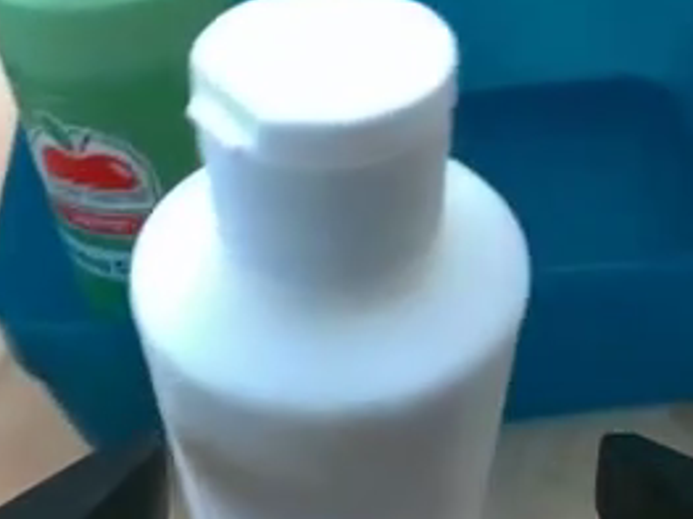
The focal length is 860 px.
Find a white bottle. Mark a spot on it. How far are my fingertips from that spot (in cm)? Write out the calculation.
Where the fingertips would meet: pixel (386, 464), depth ≈ 11.0 cm
White bottle: pixel (333, 254), depth ≈ 8.3 cm
Ahead = object depth - fingertip depth = 8.3 - 11.0 = -2.7 cm
Right of the fingertips ≈ -0.8 cm
Down from the fingertips ≈ -2.5 cm
Distance = sqrt(ahead^2 + right^2 + down^2) = sqrt((-2.7)^2 + (-0.8)^2 + (-2.5)^2) = 3.8 cm
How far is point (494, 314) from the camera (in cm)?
9.4
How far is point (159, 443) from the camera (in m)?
0.103
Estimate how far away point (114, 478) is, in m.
0.089
